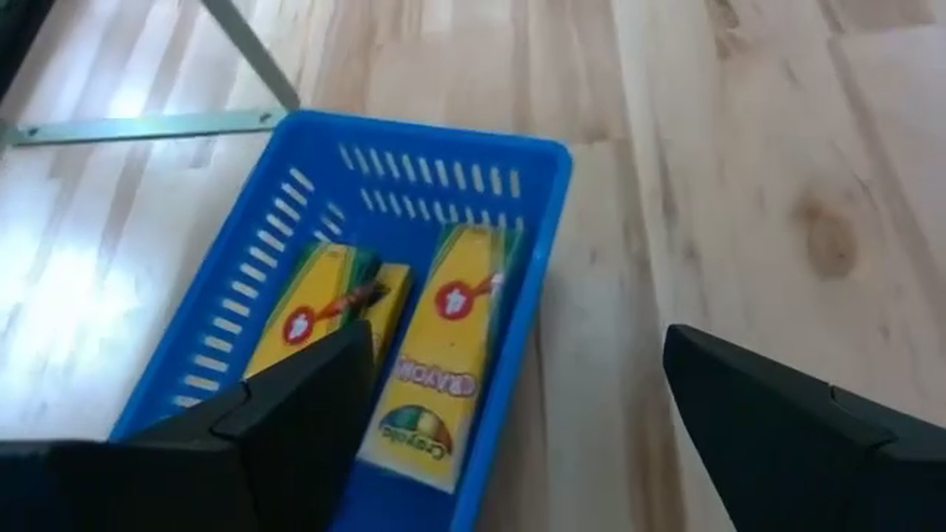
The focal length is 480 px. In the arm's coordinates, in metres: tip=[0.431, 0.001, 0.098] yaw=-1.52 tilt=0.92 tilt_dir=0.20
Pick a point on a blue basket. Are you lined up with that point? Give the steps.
Blue basket: at (535, 253)
Spot straight below the gripper: (545, 430)
Offset right in the picture ≈ 0.005 m (measured in the arm's xy plane; from this camera angle, the point appears left of the landing spot)
Offset up in the picture ≈ 0.039 m
Picture right, in the arm's axes = (cos(yaw), sin(yaw)) = (cos(-1.52), sin(-1.52)) = (0.051, -0.999)
Picture up, in the arm's axes = (-sin(yaw), cos(yaw)) = (0.999, 0.051)
Move = offset right × picture right + offset up × picture up = 0.005 × (0.051, -0.999) + 0.039 × (0.999, 0.051) = (0.039, -0.003) m
Target = tip + move = (0.431, 0.001) + (0.039, -0.003) = (0.470, -0.002) m
Distance to move = √(0.039² + (-0.003)²) = 0.039 m
Lined up (within 0.02 m)? 0.039 ≥ 0.02, so no
